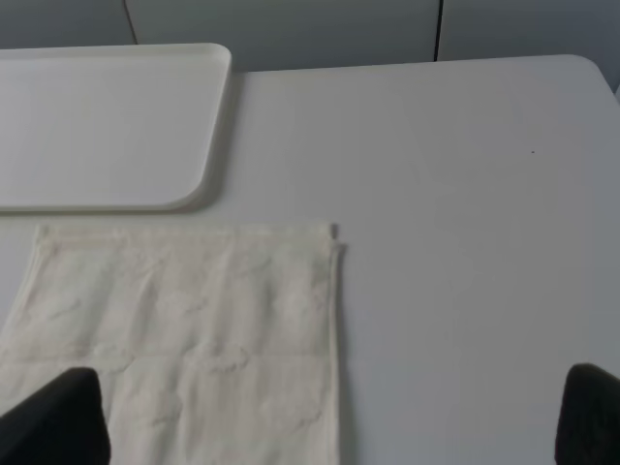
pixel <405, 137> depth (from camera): 22.8 inches
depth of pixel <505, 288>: 17.8 inches
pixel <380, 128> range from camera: 23.3 inches
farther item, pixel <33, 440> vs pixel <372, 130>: pixel <372, 130>
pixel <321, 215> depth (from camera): 20.3 inches
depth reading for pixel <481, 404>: 15.4 inches
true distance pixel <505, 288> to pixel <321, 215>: 6.4 inches
